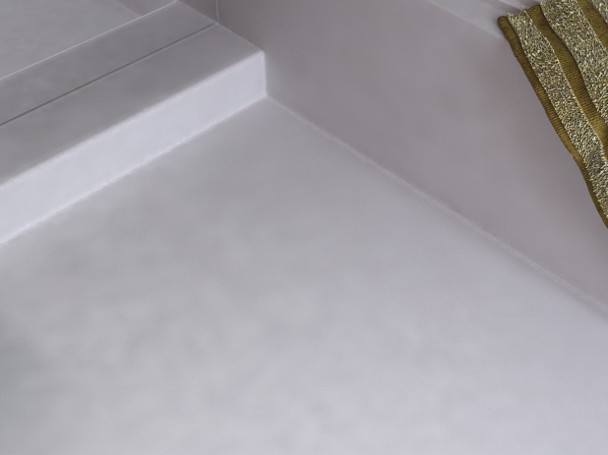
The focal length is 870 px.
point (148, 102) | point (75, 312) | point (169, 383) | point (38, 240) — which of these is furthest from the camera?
point (148, 102)

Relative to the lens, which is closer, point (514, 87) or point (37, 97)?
point (514, 87)

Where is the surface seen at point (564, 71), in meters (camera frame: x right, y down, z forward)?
(0.43, -0.26, 1.42)

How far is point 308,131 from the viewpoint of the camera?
204 centimetres

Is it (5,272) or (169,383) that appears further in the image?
(5,272)

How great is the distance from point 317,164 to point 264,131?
17 cm

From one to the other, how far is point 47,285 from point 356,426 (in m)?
0.66

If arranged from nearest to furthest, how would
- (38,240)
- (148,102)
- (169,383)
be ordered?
(169,383)
(38,240)
(148,102)

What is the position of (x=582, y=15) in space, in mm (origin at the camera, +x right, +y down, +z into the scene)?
(478, -365, 1466)

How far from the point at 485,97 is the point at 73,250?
2.82 feet

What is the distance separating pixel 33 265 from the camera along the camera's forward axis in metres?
1.74

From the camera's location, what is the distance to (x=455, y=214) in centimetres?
184

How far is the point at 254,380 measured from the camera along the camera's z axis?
60.7 inches

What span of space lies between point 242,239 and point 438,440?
59 cm

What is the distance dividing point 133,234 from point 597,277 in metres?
0.93

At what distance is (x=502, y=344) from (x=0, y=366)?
2.94 ft

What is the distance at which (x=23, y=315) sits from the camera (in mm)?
1654

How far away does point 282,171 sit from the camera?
1.94m

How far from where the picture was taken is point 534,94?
1516 millimetres

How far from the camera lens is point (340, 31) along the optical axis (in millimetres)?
1817

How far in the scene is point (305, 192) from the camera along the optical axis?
74.5 inches

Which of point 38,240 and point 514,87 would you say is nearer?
point 514,87

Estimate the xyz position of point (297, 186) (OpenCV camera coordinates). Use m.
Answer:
(-0.01, -0.09, 1.91)
